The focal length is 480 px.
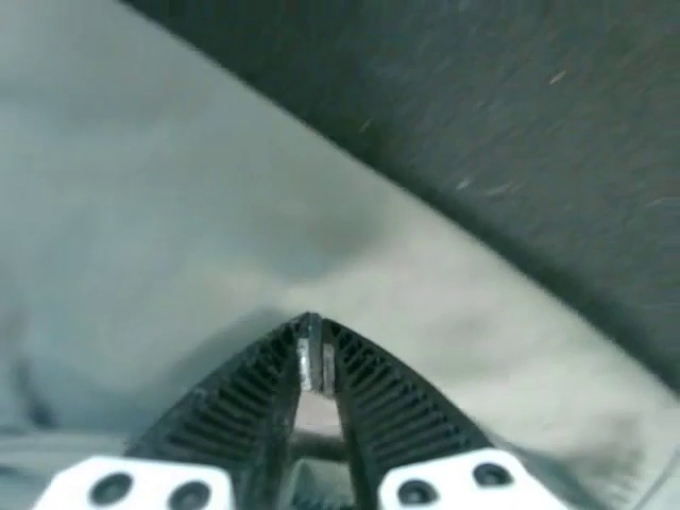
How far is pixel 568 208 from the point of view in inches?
5.76

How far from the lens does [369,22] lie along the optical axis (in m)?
0.131

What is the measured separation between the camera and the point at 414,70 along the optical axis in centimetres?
13.5

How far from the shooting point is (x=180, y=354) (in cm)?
14.1

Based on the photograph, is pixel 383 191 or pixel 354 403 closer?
pixel 354 403

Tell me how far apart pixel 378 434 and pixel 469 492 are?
2.0cm

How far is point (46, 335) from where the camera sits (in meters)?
0.138

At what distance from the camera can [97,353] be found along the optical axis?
0.140 metres

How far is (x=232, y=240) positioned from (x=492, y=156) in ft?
0.261

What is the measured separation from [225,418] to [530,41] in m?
0.125

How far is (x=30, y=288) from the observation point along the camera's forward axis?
134 millimetres

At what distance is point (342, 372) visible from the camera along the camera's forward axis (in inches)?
4.17

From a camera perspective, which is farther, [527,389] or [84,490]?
[527,389]

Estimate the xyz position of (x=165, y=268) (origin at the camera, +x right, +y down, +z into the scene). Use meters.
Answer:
(-0.053, 0.004, 0.136)

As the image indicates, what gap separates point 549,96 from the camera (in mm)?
139

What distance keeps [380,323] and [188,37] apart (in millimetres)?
96

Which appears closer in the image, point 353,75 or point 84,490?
point 84,490

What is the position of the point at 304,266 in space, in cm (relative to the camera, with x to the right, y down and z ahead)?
(-1.4, 0.3, 13.9)

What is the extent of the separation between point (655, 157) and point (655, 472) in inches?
4.15

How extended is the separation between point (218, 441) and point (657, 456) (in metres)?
0.154

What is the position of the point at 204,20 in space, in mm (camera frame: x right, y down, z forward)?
(-39, -62, 128)
